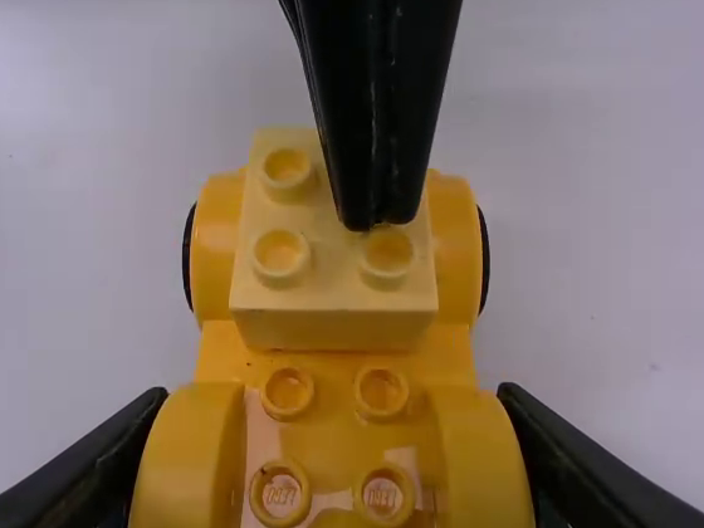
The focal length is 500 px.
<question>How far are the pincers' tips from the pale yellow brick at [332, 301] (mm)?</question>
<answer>Approximately 28 mm.</answer>
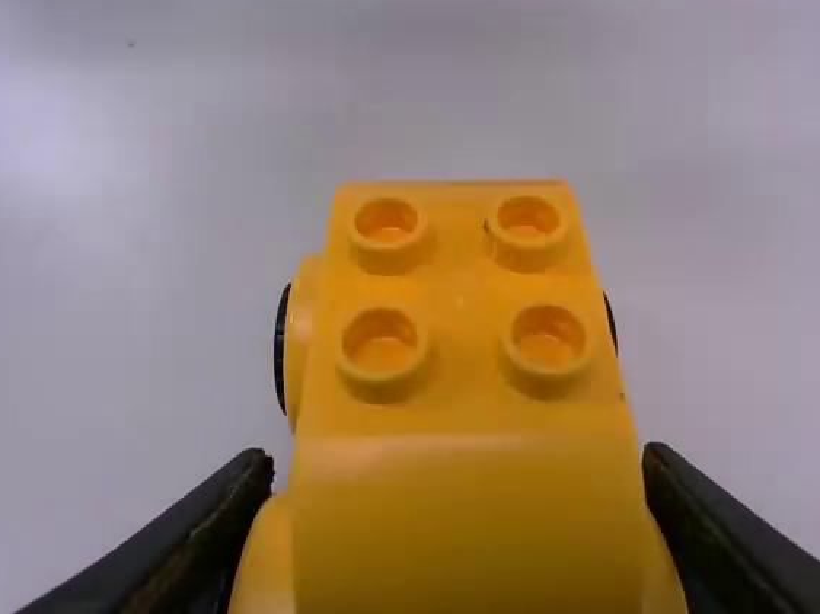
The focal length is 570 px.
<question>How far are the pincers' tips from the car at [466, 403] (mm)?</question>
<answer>Approximately 39 mm.</answer>
